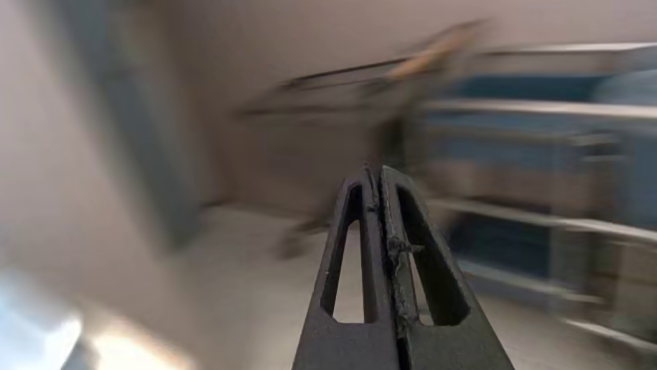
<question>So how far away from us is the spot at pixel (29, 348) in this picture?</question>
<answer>62.7 centimetres</answer>
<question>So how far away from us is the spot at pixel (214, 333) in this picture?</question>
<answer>179.8 centimetres</answer>
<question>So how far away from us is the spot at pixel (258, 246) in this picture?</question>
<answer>224.5 centimetres</answer>
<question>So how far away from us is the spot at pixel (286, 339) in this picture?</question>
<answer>173.3 centimetres</answer>
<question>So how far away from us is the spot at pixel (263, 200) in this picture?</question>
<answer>234.6 centimetres</answer>
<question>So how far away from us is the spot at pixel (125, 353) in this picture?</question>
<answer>61.1 centimetres</answer>
